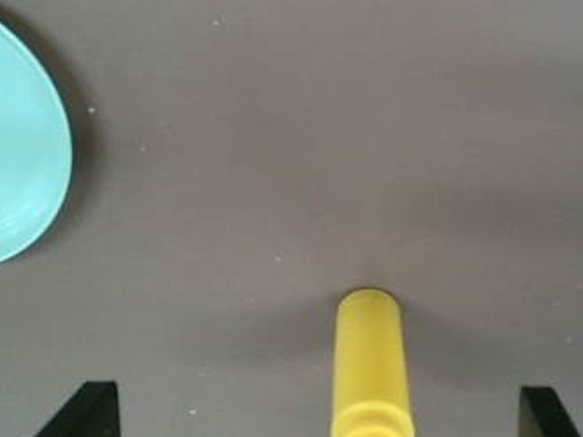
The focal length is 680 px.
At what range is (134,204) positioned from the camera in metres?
0.505

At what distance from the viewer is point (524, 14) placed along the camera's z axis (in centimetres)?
42.2

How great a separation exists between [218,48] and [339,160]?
0.369ft

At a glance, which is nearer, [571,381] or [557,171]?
[557,171]

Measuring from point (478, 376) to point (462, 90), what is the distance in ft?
0.772

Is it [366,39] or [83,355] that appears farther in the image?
[83,355]

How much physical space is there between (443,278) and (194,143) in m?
0.208

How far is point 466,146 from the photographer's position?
0.462 m

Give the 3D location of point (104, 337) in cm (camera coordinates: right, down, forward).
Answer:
(-14.3, 9.1, 55.5)

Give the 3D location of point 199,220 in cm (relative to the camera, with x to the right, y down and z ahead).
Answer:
(-6.6, 0.0, 50.5)

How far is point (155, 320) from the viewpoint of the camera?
0.545m

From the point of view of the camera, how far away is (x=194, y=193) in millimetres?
497

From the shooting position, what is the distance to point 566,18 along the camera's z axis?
420 millimetres

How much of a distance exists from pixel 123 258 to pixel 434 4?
29.0 cm

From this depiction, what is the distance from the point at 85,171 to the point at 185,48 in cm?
11.7

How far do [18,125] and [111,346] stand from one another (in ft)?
0.610

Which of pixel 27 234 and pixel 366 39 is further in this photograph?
pixel 27 234

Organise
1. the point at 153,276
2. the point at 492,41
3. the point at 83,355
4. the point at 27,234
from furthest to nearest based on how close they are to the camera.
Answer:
the point at 83,355
the point at 153,276
the point at 27,234
the point at 492,41

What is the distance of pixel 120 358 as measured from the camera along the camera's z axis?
0.562 m

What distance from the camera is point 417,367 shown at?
0.543 m

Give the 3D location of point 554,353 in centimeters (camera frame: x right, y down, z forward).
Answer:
(20.7, 10.7, 52.6)

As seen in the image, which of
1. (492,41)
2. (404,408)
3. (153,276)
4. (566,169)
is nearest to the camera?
(404,408)

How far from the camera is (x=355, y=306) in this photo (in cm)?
50.0
